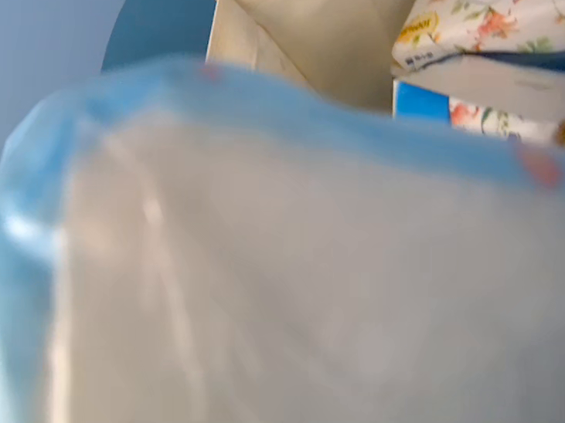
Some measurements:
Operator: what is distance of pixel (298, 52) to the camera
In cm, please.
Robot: 34.9 cm
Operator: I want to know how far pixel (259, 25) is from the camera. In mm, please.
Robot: 323 mm
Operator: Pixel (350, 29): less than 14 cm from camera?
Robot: no
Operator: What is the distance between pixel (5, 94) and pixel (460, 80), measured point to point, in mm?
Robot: 549 mm
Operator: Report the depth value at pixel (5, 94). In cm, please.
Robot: 61.0 cm
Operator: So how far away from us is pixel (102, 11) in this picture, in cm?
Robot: 65.8 cm
